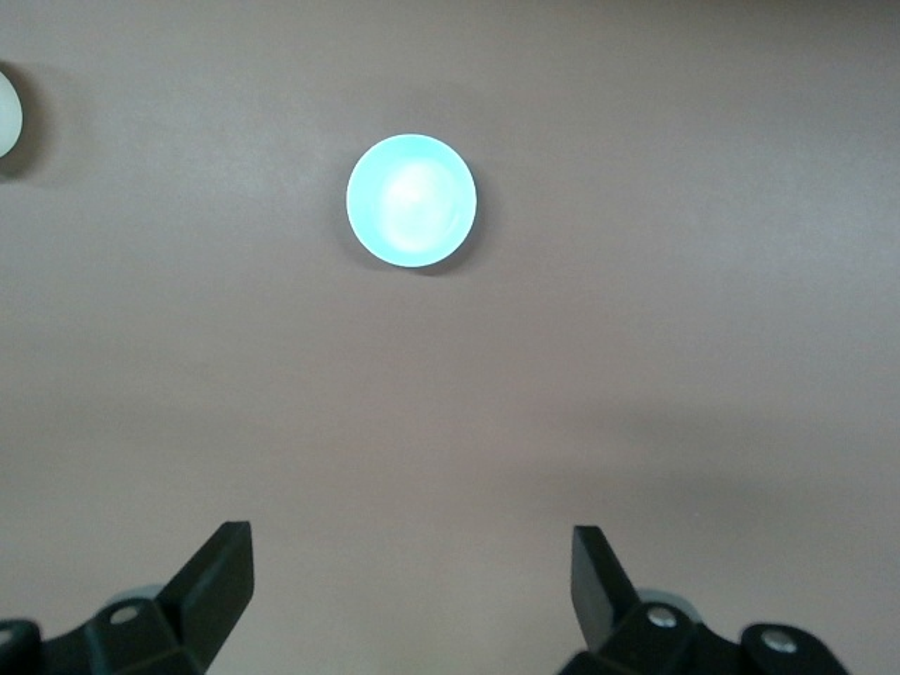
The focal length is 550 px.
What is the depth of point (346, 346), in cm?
56.7
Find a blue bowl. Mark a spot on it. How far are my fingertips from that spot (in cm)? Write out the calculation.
Where the fingertips would meet: at (417, 537), depth ≈ 16.4 cm
Blue bowl: at (411, 189), depth ≈ 53.5 cm
Ahead = object depth - fingertip depth = 53.5 - 16.4 = 37.1 cm
Right of the fingertips ≈ -3.1 cm
Down from the fingertips ≈ -20.8 cm
Total distance = √(ahead² + right² + down²) = √(37.1² + (-3.1)² + (-20.8)²) = 42.6 cm
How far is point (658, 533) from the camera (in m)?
0.58
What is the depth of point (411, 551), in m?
0.59
